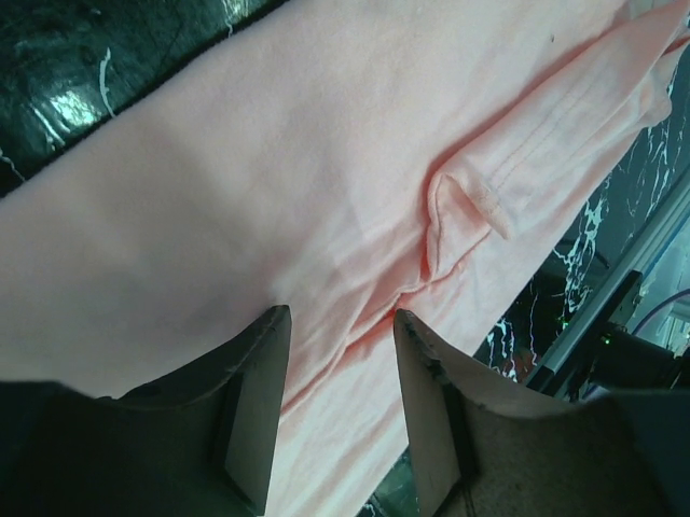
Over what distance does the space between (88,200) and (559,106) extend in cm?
18.5

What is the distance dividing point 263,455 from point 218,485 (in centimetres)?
3.9

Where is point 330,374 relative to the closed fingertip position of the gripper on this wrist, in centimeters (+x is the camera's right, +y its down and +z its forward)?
(-0.5, 2.8, 2.8)

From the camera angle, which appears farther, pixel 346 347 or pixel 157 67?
pixel 346 347

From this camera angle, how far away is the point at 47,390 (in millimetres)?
35

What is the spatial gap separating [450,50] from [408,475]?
25.2 cm

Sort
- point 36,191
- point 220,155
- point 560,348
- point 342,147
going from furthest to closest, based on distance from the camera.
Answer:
point 560,348
point 342,147
point 220,155
point 36,191

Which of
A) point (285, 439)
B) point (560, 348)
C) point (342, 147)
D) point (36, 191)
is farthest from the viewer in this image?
point (560, 348)

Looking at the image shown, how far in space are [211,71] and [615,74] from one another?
196 millimetres

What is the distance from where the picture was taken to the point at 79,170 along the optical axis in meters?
0.099

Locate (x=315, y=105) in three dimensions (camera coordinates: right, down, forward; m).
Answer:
(-0.010, -0.048, 0.129)

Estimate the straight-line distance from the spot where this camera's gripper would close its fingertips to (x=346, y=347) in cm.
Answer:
3.6

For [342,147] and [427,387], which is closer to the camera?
[427,387]

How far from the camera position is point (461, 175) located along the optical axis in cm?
16.0

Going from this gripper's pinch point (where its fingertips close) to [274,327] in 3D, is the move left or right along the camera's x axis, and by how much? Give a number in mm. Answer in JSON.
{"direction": "left", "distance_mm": 19}

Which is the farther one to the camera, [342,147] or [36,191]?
[342,147]

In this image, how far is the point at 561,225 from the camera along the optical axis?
281 mm

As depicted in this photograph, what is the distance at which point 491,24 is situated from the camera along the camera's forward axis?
160 millimetres

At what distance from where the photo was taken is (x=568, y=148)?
0.191 metres

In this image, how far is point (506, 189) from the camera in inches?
6.75

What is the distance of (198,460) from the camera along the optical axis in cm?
6.0

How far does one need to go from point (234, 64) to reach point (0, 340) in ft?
0.302

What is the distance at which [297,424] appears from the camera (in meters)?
0.178

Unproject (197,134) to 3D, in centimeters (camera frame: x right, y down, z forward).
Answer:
(-4.0, -3.4, 11.2)

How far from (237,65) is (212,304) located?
0.069m

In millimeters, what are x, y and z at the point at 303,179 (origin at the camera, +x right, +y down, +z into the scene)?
(-14, -27, 136)

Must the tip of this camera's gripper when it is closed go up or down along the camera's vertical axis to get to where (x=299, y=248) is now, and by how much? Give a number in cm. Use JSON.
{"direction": "up", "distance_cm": 2.4}
